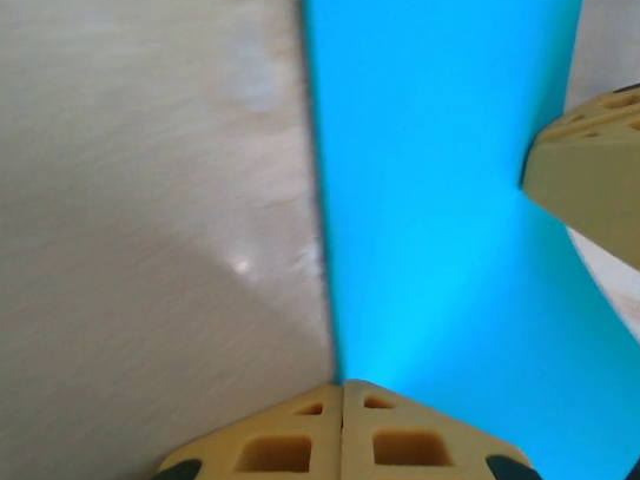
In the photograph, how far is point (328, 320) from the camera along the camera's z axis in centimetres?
8.5

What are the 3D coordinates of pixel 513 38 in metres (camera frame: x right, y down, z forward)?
(0.043, -0.045, 0.100)

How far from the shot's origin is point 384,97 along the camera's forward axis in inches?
3.00

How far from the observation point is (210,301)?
0.211 ft

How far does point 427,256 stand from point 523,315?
0.069 m

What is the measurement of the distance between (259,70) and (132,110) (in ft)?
0.056

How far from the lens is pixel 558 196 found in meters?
0.120

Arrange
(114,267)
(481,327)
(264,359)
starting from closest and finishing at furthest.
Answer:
(114,267) < (264,359) < (481,327)

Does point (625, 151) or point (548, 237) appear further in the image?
point (548, 237)

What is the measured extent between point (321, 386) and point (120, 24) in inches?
2.71

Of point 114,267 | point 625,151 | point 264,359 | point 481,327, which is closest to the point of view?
point 114,267

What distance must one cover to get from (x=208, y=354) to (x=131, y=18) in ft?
0.145

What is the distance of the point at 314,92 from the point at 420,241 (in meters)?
0.046

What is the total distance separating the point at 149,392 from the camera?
6.2 cm

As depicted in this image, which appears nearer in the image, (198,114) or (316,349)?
(198,114)

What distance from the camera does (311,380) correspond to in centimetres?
8.8

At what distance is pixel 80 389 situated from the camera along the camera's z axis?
55 millimetres

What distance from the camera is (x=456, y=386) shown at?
127mm

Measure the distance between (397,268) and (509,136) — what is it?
49 mm

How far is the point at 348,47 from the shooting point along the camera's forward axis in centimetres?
6.7

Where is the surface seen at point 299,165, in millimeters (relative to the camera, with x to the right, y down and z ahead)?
(-3, -11, 68)

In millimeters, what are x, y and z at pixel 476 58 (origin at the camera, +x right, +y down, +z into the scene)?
(32, -37, 92)

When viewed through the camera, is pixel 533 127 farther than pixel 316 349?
Yes
